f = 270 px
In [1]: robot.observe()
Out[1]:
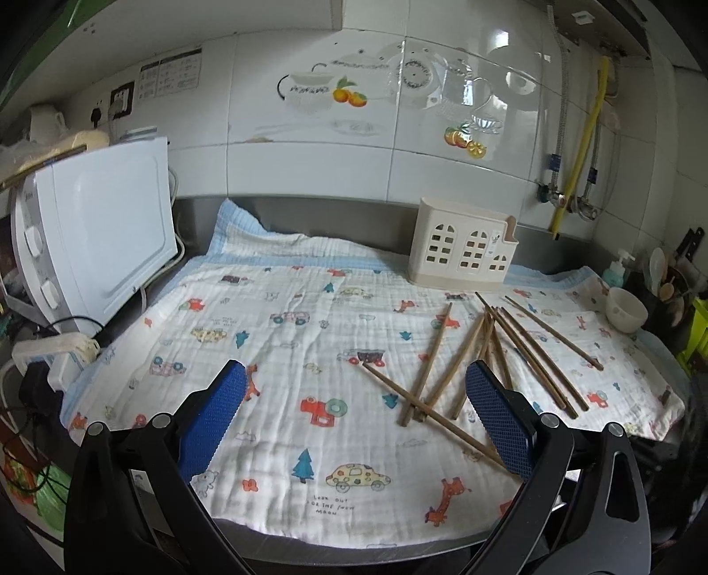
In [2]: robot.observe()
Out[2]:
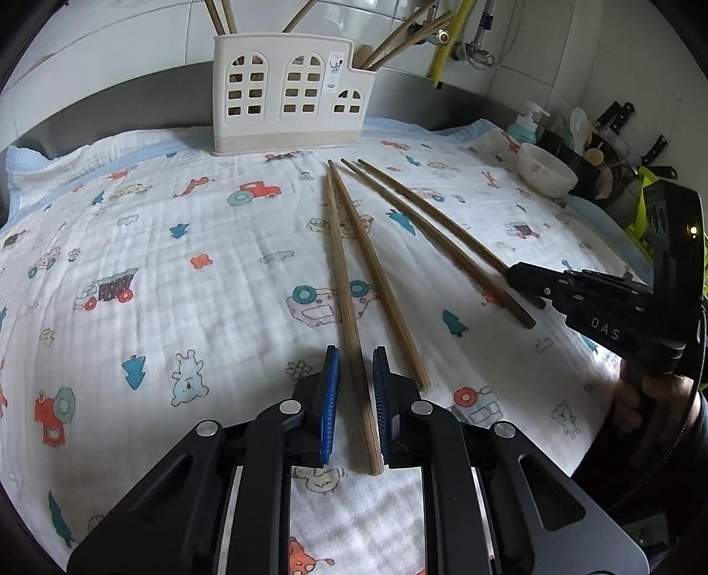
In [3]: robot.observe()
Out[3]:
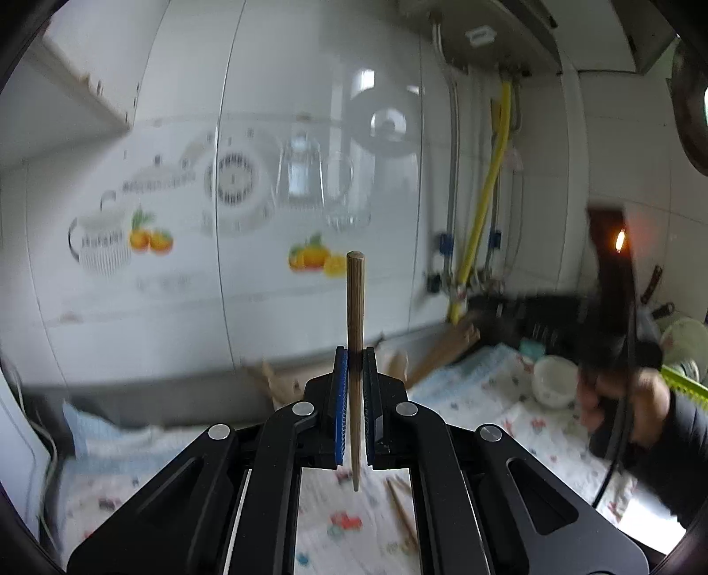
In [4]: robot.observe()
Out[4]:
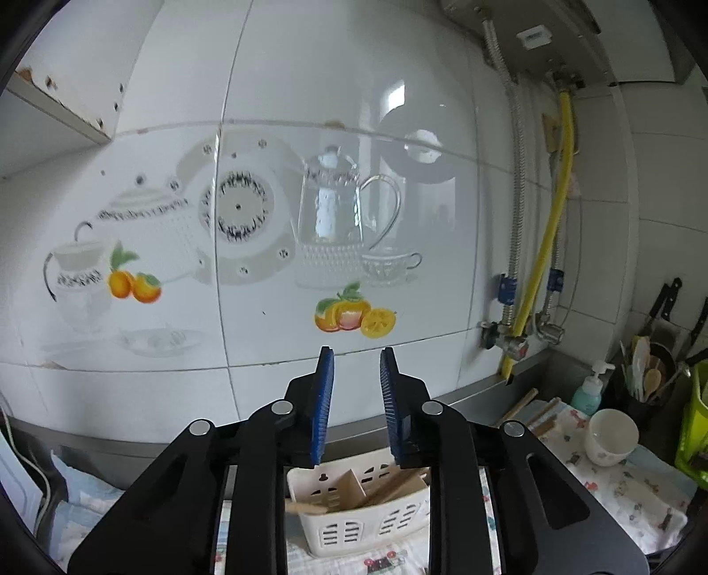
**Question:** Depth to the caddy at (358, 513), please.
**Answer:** About 179 mm from the camera.

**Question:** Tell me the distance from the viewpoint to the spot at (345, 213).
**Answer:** 278 mm, roughly.

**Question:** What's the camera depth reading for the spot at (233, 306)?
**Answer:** Approximately 252 mm.

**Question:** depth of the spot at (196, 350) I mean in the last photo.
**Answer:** About 244 mm.

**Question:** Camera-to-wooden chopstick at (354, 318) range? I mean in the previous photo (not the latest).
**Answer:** Close to 113 mm.

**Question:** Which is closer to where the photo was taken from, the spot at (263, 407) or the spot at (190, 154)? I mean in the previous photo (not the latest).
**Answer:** The spot at (190, 154) is the nearer one.

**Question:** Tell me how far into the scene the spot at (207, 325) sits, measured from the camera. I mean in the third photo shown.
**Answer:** Its depth is about 344 mm.

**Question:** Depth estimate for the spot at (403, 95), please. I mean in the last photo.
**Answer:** It's roughly 272 mm from the lens.

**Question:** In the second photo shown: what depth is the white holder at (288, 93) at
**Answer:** Estimated at 234 mm.

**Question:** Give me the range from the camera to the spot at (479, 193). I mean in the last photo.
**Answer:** Maybe 347 mm.

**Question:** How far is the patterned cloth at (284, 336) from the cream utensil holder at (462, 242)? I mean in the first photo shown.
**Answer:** Just about 316 mm.

